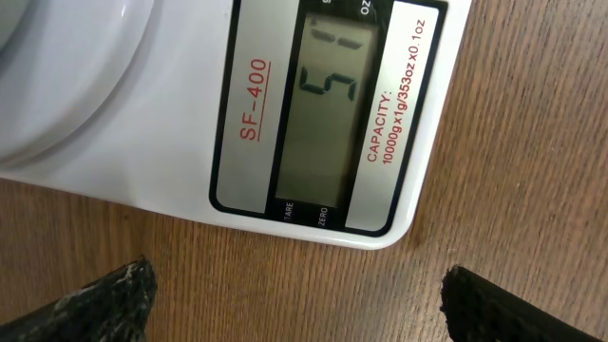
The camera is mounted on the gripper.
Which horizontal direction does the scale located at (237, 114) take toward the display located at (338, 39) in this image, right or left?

Right.

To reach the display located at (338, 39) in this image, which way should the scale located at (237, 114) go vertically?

Up.

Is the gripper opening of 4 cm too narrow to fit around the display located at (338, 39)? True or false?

False.

